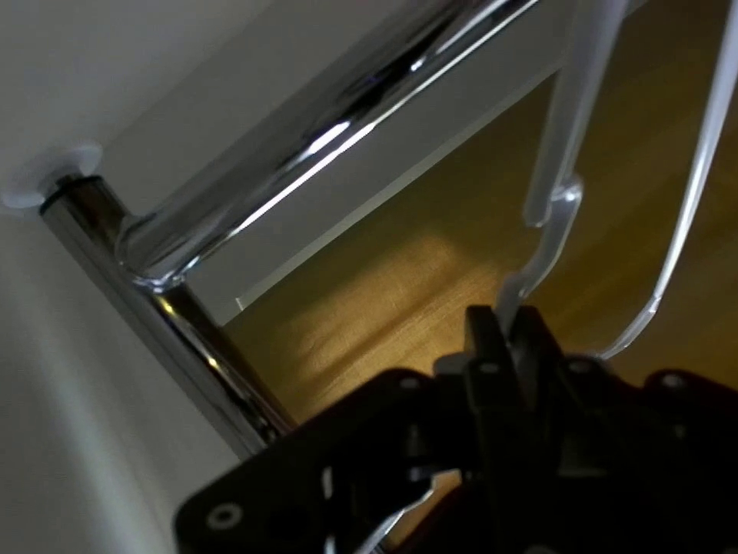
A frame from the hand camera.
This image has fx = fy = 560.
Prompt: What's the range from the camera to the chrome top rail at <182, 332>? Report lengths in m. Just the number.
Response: 0.20

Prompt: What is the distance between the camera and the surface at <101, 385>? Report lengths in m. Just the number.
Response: 1.63

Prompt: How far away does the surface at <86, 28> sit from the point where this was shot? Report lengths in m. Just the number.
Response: 1.37

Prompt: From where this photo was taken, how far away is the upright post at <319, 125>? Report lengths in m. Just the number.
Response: 0.17

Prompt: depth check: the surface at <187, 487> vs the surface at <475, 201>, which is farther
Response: surface at <187, 487>

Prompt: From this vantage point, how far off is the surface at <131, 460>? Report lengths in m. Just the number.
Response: 1.55

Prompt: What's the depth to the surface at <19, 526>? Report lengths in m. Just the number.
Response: 1.22

